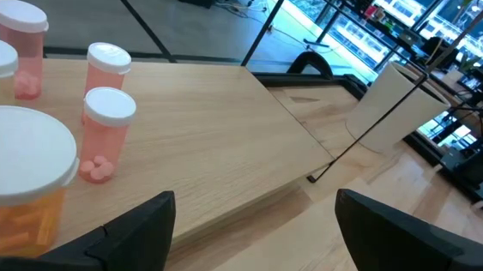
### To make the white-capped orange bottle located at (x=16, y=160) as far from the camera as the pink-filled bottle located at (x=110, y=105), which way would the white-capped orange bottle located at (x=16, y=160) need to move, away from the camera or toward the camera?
away from the camera

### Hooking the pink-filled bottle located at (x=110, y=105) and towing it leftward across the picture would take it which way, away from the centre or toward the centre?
away from the centre

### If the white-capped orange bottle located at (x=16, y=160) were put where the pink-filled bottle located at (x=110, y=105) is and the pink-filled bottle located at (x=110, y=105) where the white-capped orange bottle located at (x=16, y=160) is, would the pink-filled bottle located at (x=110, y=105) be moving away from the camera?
no

